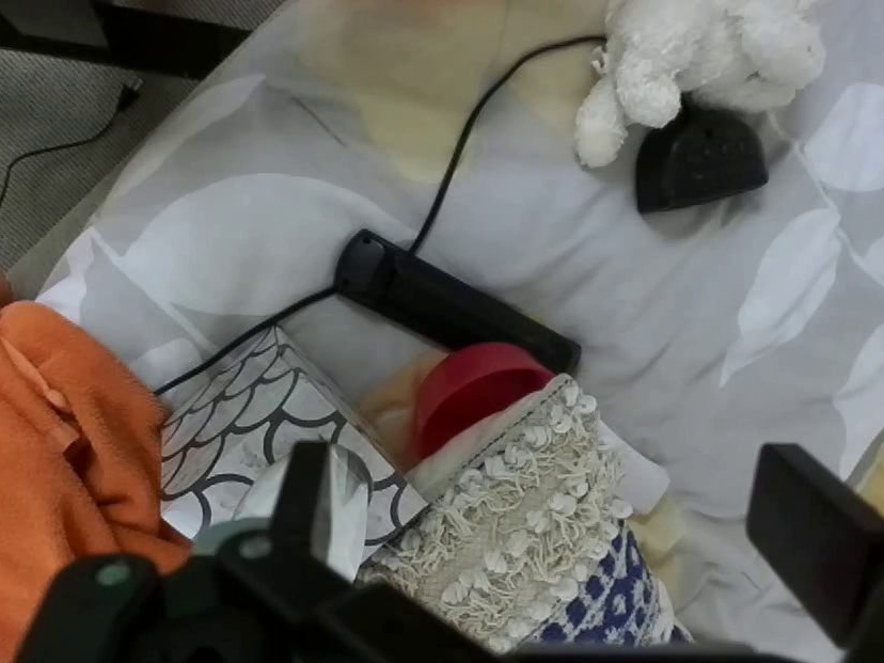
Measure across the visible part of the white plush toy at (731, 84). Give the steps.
Physical span: about 15.4 cm
Endpoints: (595, 84), (809, 84)
Apparent span = 809 - 595 = 214 px
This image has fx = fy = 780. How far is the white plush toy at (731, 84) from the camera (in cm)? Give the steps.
Depth = focal length * physical span / apparent span = 780 * 15.4 / 214 = 56.1 cm
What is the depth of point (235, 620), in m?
0.111
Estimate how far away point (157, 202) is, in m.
0.525
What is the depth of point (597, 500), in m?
0.517
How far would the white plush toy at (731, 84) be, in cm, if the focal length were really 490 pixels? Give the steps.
Depth = focal length * physical span / apparent span = 490 * 15.4 / 214 = 35.3 cm
